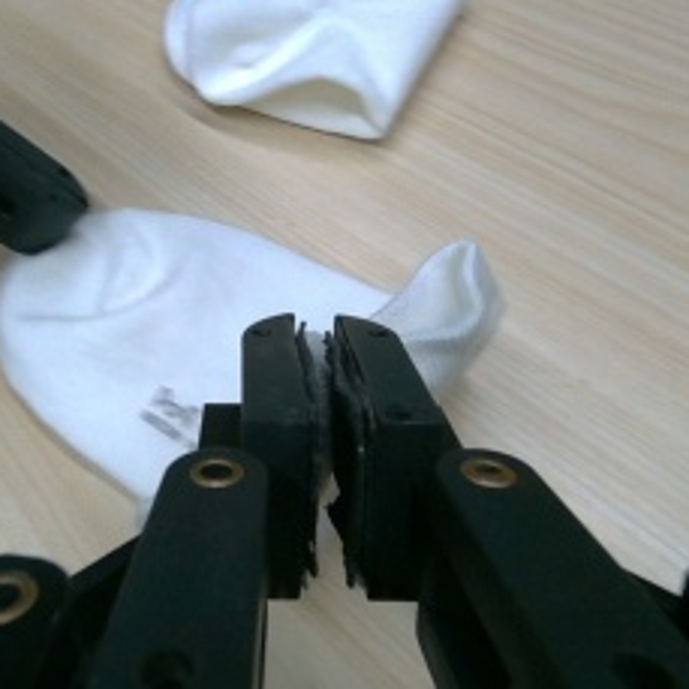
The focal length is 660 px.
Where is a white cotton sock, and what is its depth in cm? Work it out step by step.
Position in the image: (299, 43)
Endpoints: (169, 52), (434, 52)
Apparent size = 434 − 169 = 265 px
True size ≈ 9.3 cm
Distance from the camera = focal length × true size ÷ apparent size = 660 × 9.3 ÷ 265 = 23.2 cm
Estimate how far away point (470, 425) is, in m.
0.160
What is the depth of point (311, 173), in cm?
20.8
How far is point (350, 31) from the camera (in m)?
0.213
